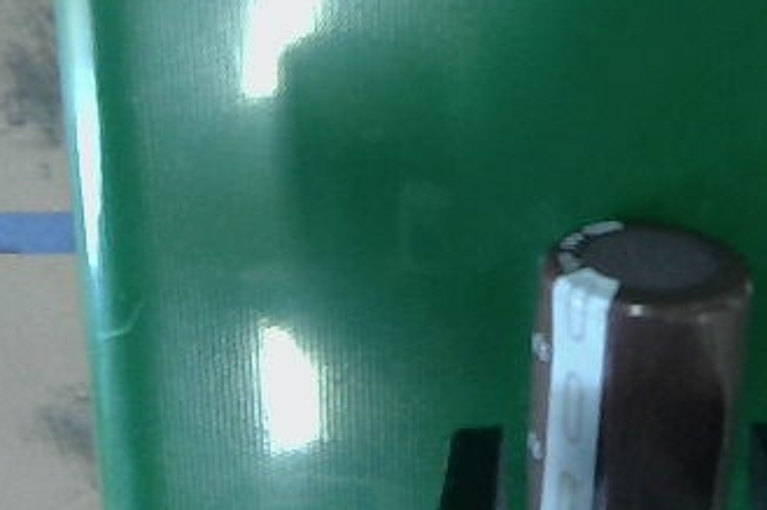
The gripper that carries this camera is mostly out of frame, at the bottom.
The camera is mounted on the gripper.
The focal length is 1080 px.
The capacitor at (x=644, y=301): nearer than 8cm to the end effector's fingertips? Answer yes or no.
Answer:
Yes.
